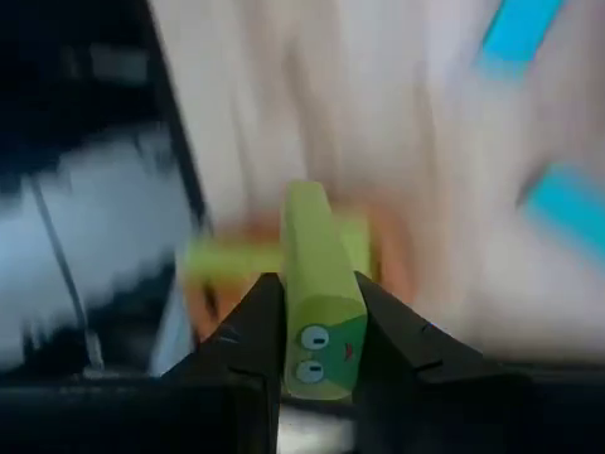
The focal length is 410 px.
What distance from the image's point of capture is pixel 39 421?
3.3cm

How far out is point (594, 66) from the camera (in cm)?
20.6

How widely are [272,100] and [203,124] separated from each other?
0.07 metres

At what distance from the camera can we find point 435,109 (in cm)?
24.2

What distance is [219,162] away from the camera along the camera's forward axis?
32.1 cm

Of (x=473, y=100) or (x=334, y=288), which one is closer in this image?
(x=334, y=288)

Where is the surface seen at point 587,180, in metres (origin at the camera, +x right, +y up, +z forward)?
(0.150, 0.024, 0.222)

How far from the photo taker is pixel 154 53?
1.024 ft

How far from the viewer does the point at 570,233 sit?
0.22 metres

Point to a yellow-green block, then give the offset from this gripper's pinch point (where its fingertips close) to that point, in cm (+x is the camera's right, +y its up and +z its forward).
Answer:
(318, 296), offset (-0.1, 0.5, -3.2)

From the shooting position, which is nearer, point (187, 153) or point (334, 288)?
point (334, 288)

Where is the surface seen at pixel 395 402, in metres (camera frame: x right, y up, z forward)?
(0.015, -0.029, 0.069)

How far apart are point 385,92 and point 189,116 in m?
0.15

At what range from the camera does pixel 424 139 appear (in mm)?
251

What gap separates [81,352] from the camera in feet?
1.52

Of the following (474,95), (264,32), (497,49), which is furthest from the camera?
(264,32)

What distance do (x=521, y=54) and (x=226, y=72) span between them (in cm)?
18.6

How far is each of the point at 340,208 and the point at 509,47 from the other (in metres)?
0.14
